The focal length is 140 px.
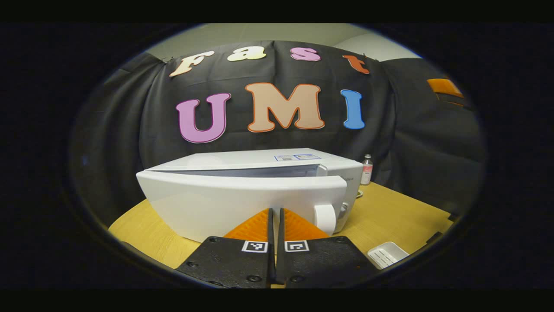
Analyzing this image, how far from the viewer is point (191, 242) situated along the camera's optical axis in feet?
0.77

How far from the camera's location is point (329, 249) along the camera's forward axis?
0.06m

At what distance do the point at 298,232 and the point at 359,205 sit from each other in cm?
43.7

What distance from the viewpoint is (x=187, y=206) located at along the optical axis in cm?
16.0

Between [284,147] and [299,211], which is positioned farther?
[284,147]

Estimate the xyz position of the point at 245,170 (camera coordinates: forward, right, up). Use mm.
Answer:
(211, -50, -20)

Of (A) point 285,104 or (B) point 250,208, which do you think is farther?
(A) point 285,104

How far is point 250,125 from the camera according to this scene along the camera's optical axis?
557mm

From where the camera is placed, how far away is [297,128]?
1.913ft

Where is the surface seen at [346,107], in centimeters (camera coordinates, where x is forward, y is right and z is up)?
(58.6, 34.6, 29.3)

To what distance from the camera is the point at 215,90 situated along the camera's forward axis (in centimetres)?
50.6

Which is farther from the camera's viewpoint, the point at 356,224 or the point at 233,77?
the point at 233,77

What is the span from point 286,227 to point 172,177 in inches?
6.60

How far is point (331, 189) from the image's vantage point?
147 millimetres

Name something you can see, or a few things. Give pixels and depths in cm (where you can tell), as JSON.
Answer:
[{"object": "small bottle", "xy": [367, 170], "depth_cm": 54.8}, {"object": "white ribbed tray", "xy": [387, 254]}, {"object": "round knob", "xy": [344, 207]}, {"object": "wooden table", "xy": [402, 216]}, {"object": "white microwave oven", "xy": [242, 195], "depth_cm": 14.8}]

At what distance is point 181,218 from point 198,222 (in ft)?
0.12

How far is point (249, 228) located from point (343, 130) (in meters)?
0.66

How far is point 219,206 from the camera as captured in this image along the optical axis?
0.15 metres
